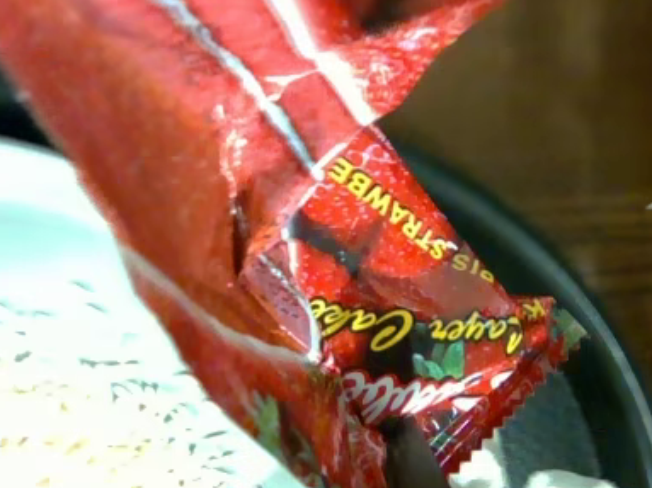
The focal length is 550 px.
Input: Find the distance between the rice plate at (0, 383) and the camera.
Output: 13.0 cm
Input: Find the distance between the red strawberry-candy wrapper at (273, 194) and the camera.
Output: 10.3 cm
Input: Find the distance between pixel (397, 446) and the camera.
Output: 7.7 cm
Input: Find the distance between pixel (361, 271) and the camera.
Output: 10.0 cm
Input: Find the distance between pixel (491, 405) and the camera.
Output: 9.9 cm
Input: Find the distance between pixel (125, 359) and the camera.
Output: 13.6 cm
